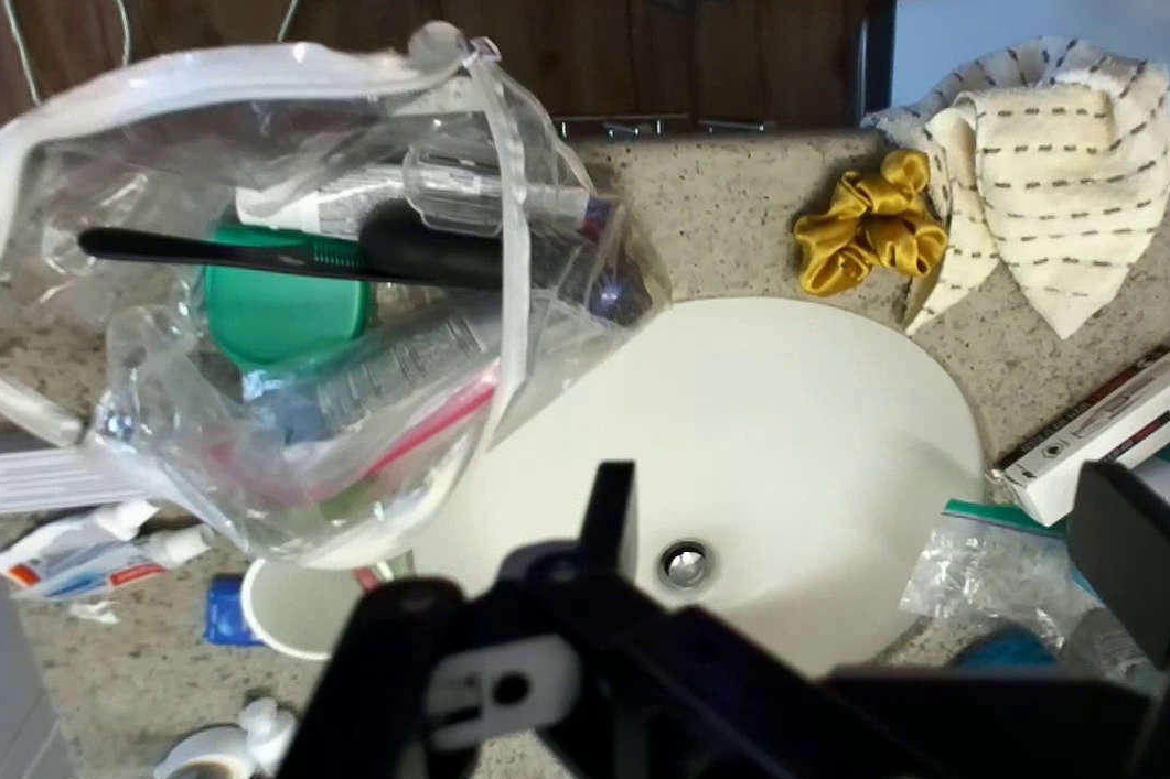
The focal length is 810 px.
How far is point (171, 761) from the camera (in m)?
0.517
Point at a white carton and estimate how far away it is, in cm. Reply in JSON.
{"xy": [1114, 430], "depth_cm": 56.9}
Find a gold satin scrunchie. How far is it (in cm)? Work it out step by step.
Position in the image: (869, 230)
Edge pixels: (793, 232), (932, 214)
Size in pixels = sqrt((932 - 793)^2 + (232 - 214)^2) = 140 px
True size: about 8.7 cm
Depth = focal length * true size / size in pixels = 810 * 8.7 / 140 = 50.3 cm
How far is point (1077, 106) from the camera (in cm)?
48.5
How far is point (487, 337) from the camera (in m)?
0.441
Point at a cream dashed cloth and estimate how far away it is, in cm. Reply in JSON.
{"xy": [1064, 198], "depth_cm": 48.6}
